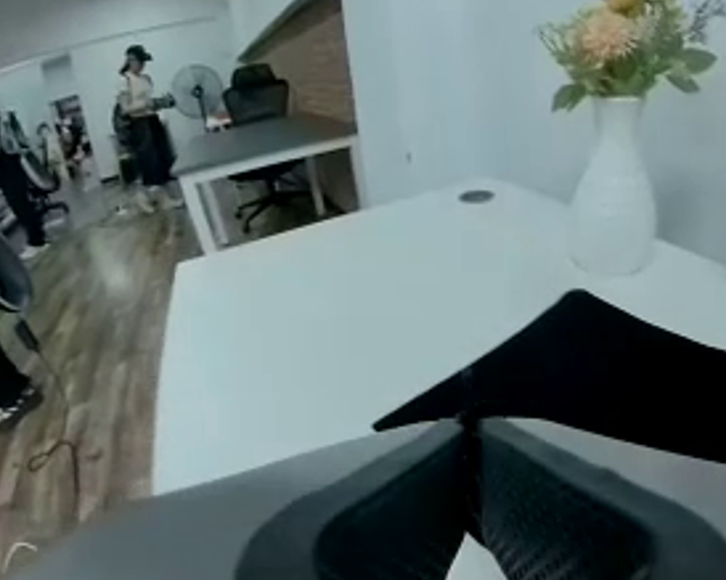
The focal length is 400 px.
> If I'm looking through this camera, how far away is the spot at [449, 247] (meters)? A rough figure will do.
Approx. 0.54 m
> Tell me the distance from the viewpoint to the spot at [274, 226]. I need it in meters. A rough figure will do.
Approx. 2.84 m
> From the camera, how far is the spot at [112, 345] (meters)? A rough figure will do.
Approx. 1.96 m
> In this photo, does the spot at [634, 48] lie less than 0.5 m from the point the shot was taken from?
Yes
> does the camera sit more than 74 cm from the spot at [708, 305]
No
